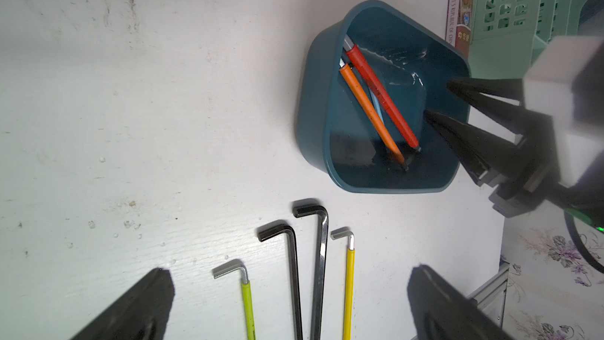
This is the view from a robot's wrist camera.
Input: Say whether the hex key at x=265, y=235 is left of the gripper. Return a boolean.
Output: true
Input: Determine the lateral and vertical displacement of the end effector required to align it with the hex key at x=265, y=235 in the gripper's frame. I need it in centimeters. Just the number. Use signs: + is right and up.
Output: [-2.8, -11.2]
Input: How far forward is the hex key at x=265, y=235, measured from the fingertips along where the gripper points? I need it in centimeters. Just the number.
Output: 12.4
